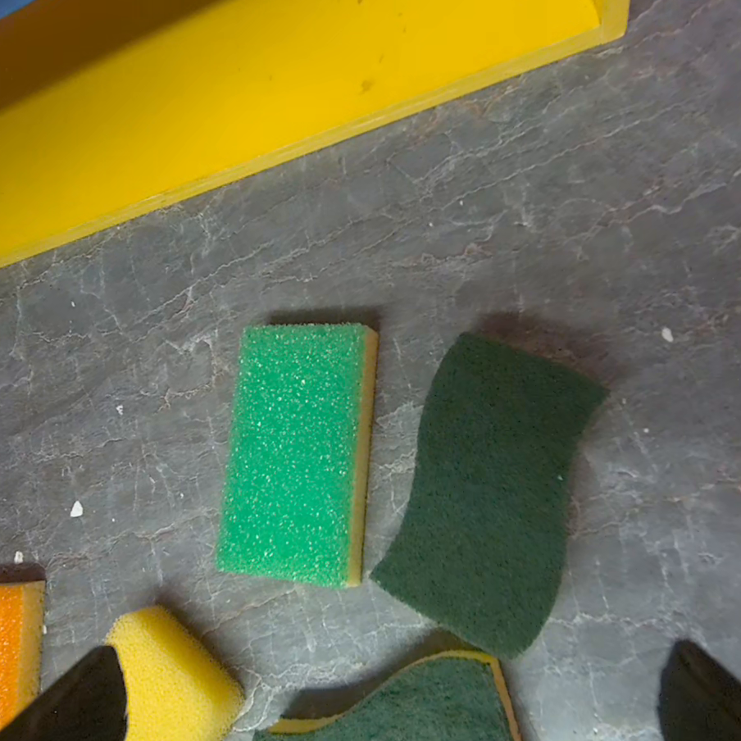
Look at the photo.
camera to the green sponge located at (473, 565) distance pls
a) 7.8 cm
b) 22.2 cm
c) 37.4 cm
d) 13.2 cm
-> b)
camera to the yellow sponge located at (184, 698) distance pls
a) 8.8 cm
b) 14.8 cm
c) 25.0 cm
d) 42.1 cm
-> c)
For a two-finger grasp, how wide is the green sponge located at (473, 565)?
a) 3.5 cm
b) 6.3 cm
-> b)
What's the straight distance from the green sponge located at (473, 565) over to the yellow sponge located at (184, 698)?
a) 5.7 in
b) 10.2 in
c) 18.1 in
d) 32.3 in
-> a)
